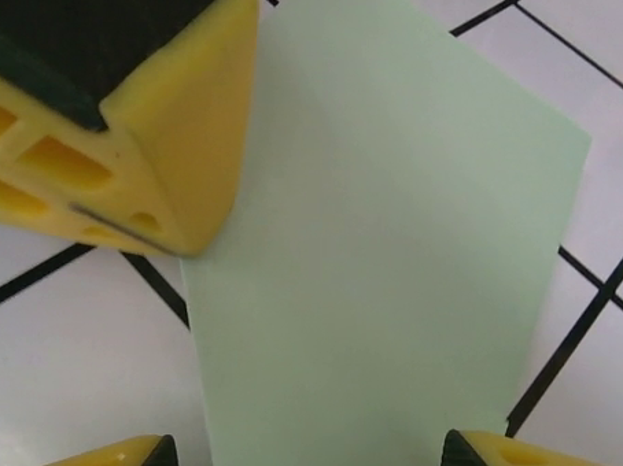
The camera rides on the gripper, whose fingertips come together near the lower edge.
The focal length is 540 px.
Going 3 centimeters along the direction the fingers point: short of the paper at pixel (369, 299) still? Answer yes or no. Yes
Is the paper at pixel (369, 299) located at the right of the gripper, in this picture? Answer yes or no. Yes
